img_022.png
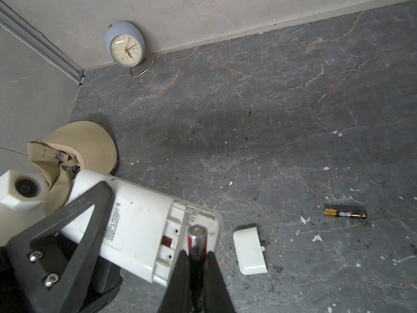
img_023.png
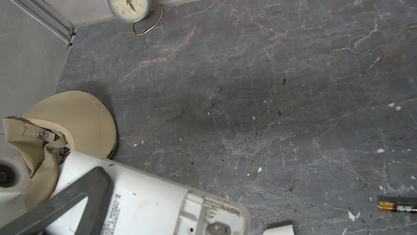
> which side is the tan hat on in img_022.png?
Left.
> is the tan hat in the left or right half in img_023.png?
Left.
